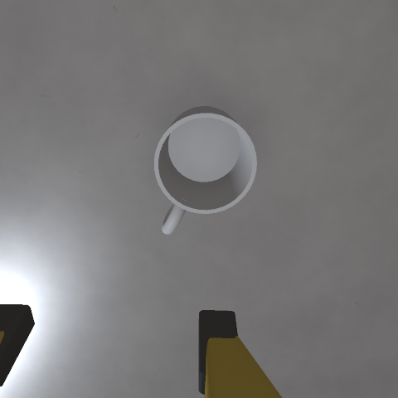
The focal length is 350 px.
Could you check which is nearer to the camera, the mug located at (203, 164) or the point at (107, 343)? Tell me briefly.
The mug located at (203, 164).

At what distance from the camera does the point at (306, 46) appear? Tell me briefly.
It's about 0.289 m away.

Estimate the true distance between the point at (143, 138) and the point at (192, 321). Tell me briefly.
That's roughly 0.202 m.

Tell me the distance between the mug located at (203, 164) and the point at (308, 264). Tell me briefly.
It's about 0.149 m.

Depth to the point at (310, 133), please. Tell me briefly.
Depth: 0.312 m.

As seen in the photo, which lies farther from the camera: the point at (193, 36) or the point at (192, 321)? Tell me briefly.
That would be the point at (192, 321).

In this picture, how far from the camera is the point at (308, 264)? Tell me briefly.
Its depth is about 0.353 m.

